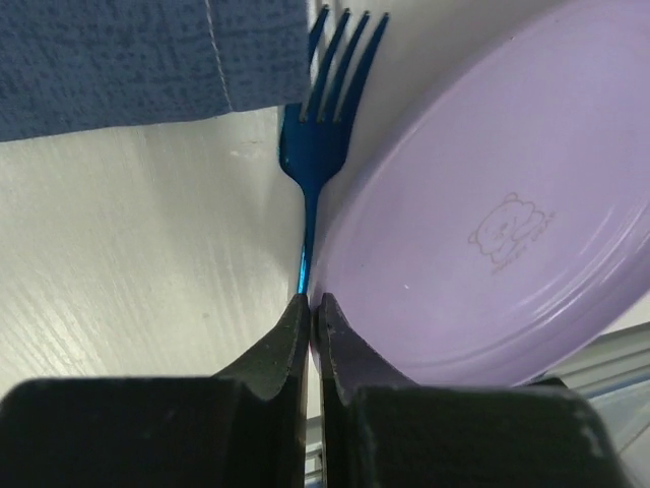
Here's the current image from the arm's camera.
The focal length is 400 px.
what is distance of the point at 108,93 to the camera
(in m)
0.097 m
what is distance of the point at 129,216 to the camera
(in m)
0.126 m
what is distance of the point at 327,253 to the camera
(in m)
0.156 m
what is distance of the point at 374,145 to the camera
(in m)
0.137 m
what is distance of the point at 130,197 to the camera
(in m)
0.123 m
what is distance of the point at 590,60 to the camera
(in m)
0.135 m
